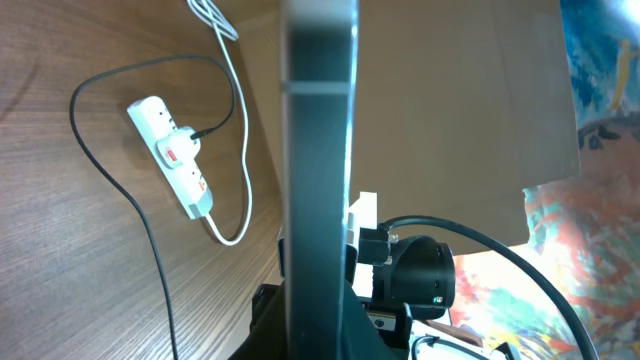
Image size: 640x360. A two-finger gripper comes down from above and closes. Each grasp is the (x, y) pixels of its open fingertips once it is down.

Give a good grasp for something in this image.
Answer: [[185, 118], [204, 162]]

